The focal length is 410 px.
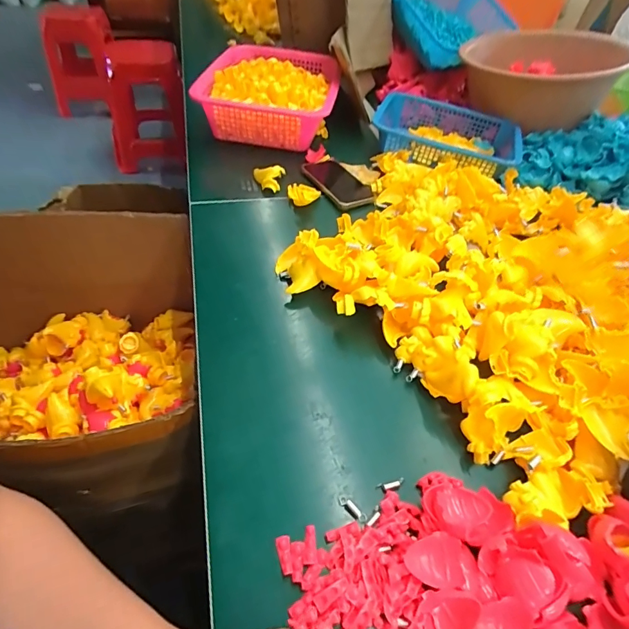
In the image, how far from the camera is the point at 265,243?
0.650 m

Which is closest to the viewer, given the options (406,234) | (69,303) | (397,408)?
(397,408)

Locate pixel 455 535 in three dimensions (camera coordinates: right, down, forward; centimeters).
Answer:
(11.5, 18.0, 33.6)

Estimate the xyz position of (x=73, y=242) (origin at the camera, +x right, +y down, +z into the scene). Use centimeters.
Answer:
(-42.4, -12.7, 72.9)

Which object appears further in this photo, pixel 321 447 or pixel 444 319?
pixel 444 319

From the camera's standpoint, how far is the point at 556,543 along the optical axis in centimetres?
31.6

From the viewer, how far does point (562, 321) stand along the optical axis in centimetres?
48.9

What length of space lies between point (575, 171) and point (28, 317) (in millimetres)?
1101

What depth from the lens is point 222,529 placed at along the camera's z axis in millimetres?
353

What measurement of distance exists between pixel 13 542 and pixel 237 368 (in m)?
0.235

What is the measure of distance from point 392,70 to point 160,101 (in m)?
1.884

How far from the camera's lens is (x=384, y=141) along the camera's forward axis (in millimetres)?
789

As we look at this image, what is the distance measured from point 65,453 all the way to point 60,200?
950 mm

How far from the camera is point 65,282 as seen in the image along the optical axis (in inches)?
31.43

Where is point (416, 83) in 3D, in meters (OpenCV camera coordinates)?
(0.252, -0.570, 1.023)

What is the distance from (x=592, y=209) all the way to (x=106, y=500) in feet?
2.917

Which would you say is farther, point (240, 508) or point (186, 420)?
point (186, 420)

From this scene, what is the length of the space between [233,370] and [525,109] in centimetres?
91.8

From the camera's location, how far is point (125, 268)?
0.799 m

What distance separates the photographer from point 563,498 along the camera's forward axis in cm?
38.1

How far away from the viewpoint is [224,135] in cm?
81.0

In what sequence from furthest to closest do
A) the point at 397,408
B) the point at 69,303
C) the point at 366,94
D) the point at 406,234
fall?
the point at 366,94 → the point at 69,303 → the point at 406,234 → the point at 397,408

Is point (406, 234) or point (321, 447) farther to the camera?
point (406, 234)
